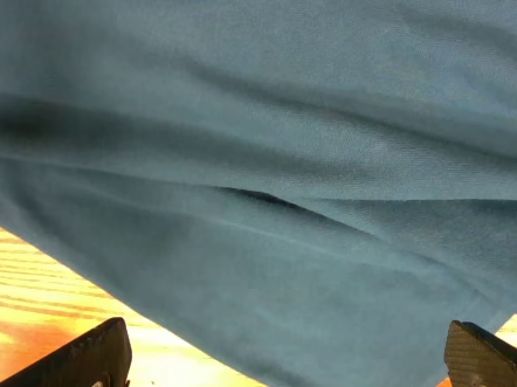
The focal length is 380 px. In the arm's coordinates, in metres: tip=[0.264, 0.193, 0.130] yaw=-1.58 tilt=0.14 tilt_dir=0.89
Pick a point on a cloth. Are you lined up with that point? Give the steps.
Cloth: at (335, 168)
Where the gripper would land: (323, 178)
Error right in the picture ≈ 0.007 m
Error up in the picture ≈ 0.006 m
Picture right, in the arm's axes = (cos(yaw), sin(yaw)) = (cos(-1.58), sin(-1.58)) = (-0.009, -1.000)
Picture up, in the arm's axes = (-sin(yaw), cos(yaw)) = (1.000, -0.009)
Move = error right · picture right + error up · picture up = 0.007 · (-0.009, -1.000) + 0.006 · (1.000, -0.009) = (0.006, -0.007) m
Goal = tip + move = (0.264, 0.193) + (0.006, -0.007) = (0.270, 0.186) m
Length of the move = √(0.006² + (-0.007)²) = 0.009 m
Lined up (within 0.02 m)? 0.009 < 0.02, so yes
